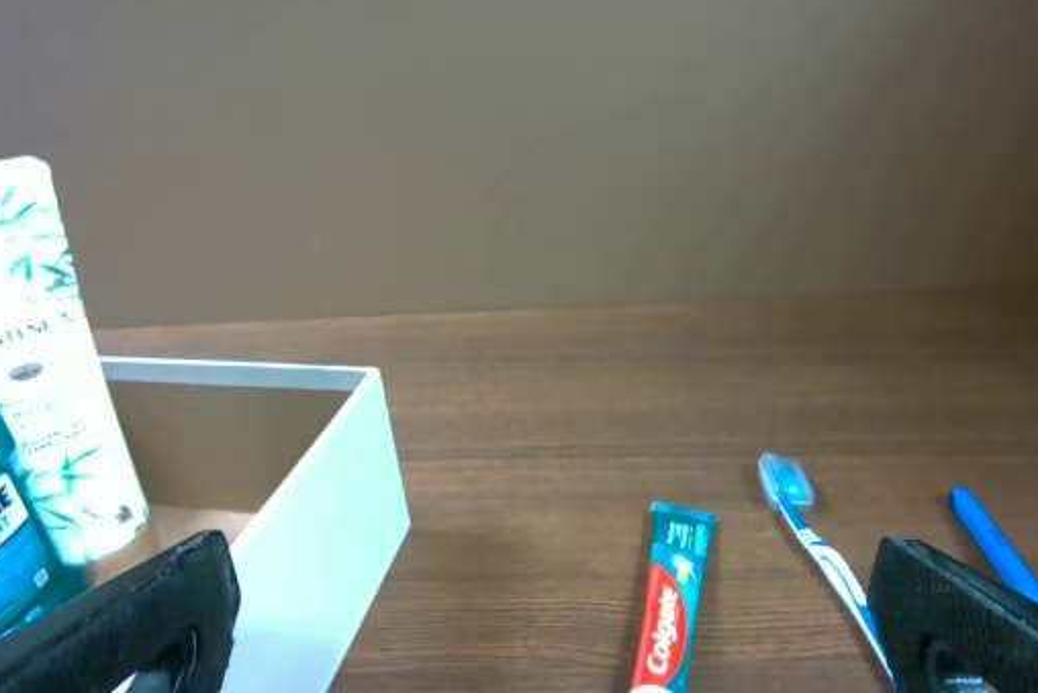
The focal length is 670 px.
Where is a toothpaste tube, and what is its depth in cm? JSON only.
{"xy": [683, 526], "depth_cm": 35.0}
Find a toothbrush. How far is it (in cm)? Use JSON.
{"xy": [787, 487], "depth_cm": 37.2}
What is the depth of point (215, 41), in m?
0.518
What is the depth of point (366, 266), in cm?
61.2
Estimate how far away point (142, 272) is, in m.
0.608
